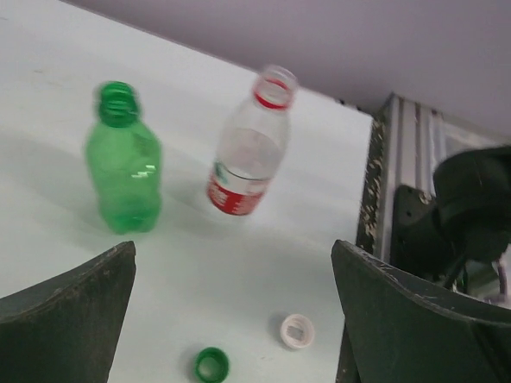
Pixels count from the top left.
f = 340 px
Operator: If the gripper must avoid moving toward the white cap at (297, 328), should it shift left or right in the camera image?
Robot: left
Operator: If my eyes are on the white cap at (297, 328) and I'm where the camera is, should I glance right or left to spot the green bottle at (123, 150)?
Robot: left
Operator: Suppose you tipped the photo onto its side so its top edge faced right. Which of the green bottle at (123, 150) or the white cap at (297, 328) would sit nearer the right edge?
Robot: the green bottle
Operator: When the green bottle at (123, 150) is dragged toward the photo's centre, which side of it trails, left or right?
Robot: left
